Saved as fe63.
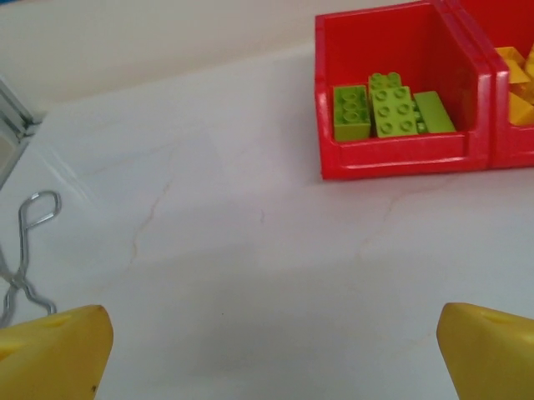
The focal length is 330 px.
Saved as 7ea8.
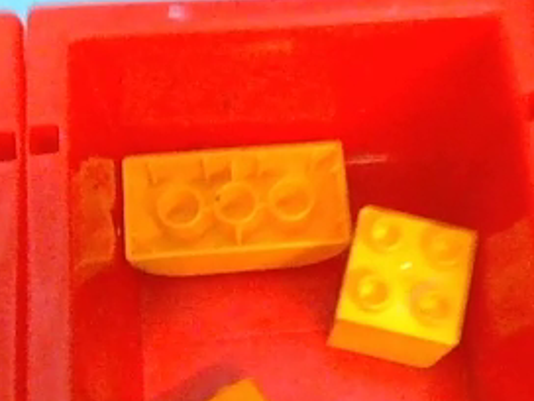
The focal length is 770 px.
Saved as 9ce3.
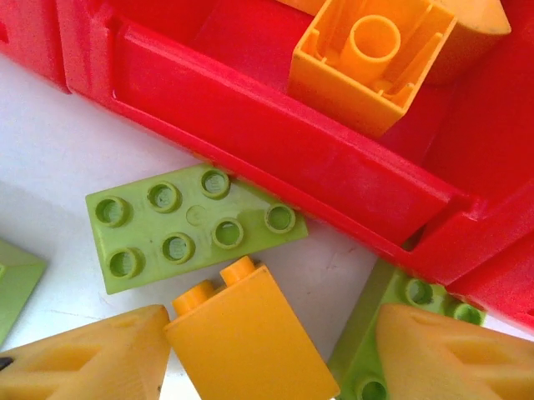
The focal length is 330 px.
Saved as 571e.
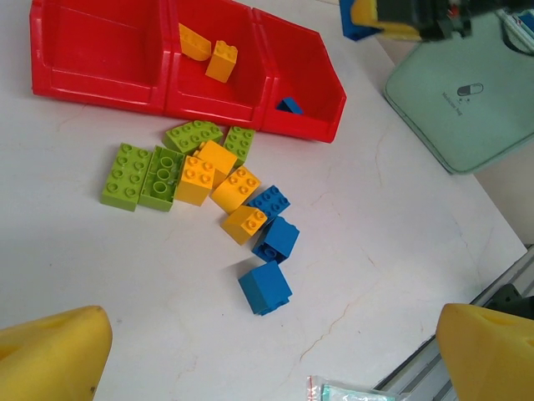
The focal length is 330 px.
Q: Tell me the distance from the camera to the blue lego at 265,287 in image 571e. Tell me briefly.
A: 311 millimetres or so.
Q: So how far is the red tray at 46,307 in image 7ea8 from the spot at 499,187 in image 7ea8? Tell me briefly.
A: Roughly 111 millimetres.
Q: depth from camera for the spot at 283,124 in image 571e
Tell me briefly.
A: The depth is 429 millimetres.
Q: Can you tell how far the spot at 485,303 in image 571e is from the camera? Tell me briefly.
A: The depth is 506 millimetres.
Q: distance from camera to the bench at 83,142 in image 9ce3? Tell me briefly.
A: Roughly 121 millimetres.
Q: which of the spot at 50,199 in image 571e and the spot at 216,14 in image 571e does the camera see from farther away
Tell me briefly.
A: The spot at 216,14 in image 571e.
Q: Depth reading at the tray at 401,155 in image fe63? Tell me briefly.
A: Close to 244 millimetres.
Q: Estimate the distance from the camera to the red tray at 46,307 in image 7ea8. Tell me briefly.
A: Its depth is about 161 millimetres.
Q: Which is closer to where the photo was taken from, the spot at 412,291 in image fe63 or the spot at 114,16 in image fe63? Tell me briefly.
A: The spot at 412,291 in image fe63.
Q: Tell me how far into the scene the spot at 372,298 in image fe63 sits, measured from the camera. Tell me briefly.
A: Maybe 215 millimetres.
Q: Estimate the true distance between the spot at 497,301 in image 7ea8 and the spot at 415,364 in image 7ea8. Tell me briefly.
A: It comes to 42 millimetres.
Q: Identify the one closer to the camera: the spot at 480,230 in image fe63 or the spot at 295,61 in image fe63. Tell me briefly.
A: The spot at 480,230 in image fe63 is nearer.
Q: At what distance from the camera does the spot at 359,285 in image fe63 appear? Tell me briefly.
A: Estimated at 223 millimetres.
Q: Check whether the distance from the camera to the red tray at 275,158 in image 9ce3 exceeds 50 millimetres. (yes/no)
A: yes
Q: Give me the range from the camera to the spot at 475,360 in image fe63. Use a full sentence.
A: The spot at 475,360 in image fe63 sits about 78 millimetres away.
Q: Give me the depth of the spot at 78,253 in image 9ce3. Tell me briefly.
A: About 116 millimetres.
